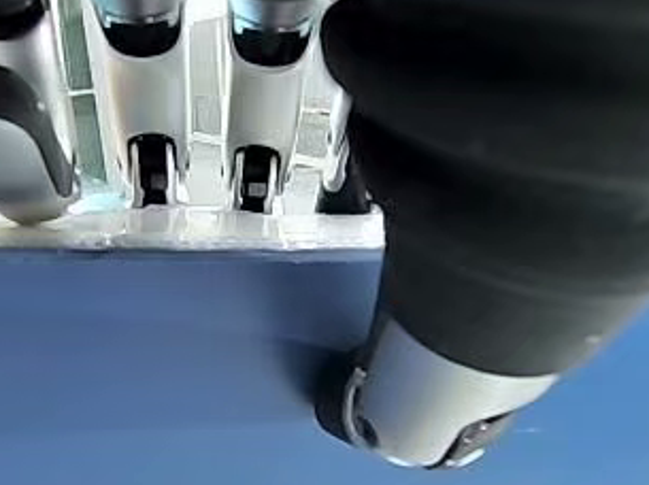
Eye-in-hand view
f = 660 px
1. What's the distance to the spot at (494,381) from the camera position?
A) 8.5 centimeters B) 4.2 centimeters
A) 8.5 centimeters
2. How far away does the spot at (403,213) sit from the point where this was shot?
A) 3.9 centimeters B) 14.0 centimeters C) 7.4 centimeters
C) 7.4 centimeters
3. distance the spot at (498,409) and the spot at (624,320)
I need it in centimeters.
2.2 centimeters
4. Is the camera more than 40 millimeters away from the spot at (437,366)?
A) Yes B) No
A) Yes
